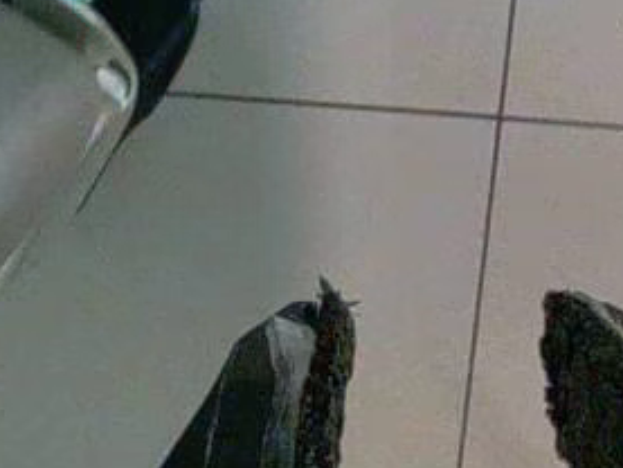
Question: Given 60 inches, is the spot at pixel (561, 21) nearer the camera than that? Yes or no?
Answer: yes

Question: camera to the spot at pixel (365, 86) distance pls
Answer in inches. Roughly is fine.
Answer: 26 inches

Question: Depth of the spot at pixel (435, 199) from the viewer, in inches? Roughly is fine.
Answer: 26 inches

